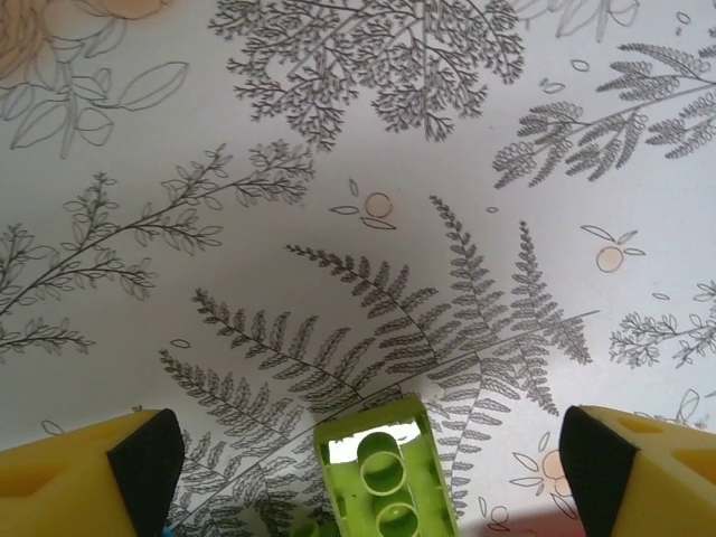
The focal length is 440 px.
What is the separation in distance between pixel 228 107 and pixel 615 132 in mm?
113

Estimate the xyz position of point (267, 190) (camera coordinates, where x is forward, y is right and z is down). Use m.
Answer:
(0.121, -0.026, -0.022)

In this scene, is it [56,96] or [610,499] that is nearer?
[610,499]

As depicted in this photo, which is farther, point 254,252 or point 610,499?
point 254,252

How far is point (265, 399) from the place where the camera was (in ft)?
0.41

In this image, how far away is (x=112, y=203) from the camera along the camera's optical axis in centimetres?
11.7

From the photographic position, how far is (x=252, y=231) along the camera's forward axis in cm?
12.2

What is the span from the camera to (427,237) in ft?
0.42

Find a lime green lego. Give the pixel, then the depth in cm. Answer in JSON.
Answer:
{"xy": [386, 476], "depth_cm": 12.2}

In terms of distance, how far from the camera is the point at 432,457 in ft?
0.41

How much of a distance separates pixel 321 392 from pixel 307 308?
2.5 cm

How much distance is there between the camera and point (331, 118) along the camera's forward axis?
121 millimetres

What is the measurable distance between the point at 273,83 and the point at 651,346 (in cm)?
14.0

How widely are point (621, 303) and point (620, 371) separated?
2.2 centimetres

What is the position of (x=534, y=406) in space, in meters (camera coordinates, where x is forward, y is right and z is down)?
(0.135, 0.054, 0.043)

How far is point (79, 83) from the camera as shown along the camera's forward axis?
0.372ft

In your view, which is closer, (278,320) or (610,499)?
(610,499)

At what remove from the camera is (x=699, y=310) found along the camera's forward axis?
138 mm
